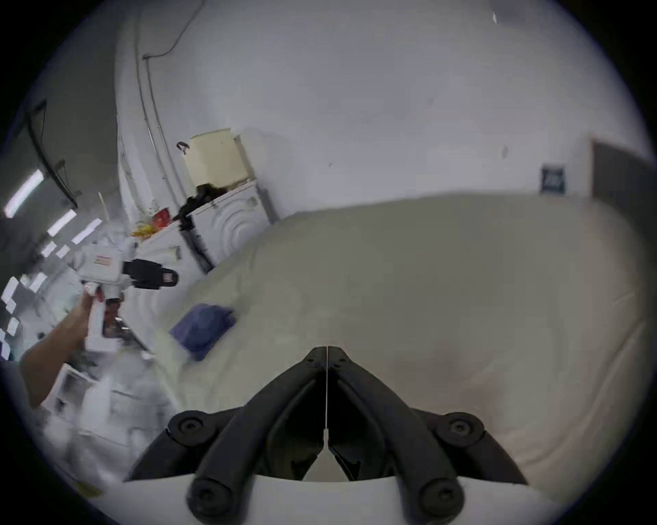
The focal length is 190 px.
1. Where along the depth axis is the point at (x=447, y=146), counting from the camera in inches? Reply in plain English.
28.9 in.
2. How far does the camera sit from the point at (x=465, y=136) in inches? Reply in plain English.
The camera is 25.8 in from the point at (x=465, y=136).
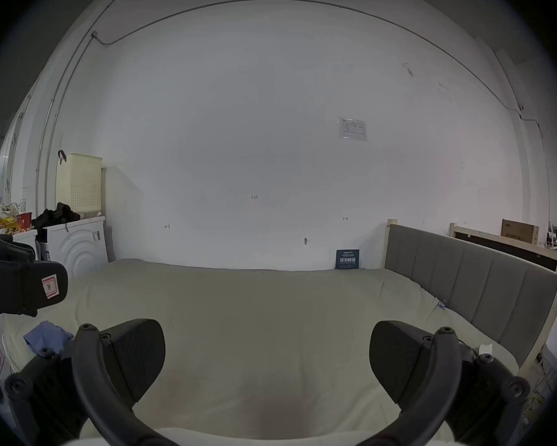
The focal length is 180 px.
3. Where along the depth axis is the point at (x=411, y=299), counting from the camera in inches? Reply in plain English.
25.5 in.
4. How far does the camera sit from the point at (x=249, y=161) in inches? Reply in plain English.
The camera is 45.4 in from the point at (x=249, y=161).
